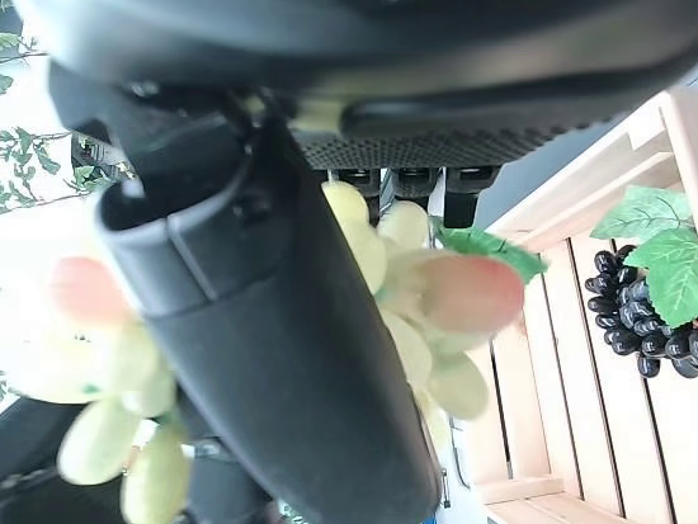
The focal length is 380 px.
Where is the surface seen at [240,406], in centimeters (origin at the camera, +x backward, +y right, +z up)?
(-7.1, -2.0, -2.7)

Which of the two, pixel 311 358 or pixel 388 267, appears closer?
pixel 311 358

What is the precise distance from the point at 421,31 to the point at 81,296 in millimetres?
117

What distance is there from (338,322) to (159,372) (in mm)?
88

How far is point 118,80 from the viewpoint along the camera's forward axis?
55 millimetres

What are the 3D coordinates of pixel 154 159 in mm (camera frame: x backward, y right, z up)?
(-61, -30, 16)

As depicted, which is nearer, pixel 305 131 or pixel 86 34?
pixel 86 34

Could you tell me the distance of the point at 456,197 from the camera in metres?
0.144

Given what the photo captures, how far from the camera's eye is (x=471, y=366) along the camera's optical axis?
13.1 centimetres

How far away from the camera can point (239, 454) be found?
0.077 meters

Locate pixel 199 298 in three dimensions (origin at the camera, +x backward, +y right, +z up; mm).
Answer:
(-63, -24, -6)

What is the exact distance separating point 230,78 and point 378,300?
0.074 metres

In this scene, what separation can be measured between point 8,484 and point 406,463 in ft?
0.483

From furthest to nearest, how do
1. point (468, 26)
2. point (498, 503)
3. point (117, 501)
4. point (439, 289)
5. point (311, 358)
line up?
point (498, 503) → point (117, 501) → point (439, 289) → point (311, 358) → point (468, 26)

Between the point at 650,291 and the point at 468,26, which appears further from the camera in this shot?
the point at 650,291

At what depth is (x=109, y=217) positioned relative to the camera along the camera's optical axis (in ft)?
0.202

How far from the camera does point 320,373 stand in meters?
0.070

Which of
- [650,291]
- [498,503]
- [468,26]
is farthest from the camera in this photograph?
[498,503]

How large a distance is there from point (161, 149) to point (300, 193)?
21mm

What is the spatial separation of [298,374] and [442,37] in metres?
0.057

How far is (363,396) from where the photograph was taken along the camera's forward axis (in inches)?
2.93

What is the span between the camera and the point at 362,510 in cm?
8.1

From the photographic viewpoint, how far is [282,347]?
0.067 m
